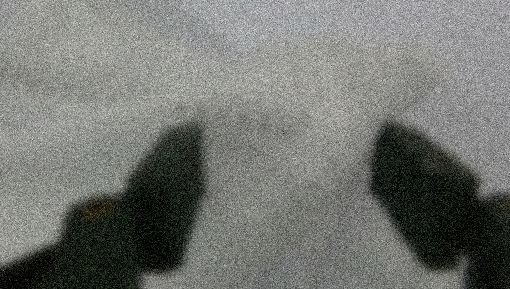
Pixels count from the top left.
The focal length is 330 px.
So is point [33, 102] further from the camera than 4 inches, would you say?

yes

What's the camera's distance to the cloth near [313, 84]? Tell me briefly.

Somewhere near 5.2 inches.

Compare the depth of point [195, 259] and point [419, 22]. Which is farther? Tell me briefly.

I'd go with point [419, 22].

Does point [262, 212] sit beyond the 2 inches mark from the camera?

yes

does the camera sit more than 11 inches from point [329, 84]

no

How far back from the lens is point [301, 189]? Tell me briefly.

I'd say 5.1 inches.

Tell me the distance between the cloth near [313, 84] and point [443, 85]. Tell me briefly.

~3.1 inches

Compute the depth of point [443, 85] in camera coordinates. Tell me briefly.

About 6.4 inches.

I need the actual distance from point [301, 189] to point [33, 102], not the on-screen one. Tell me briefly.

approx 6.5 inches

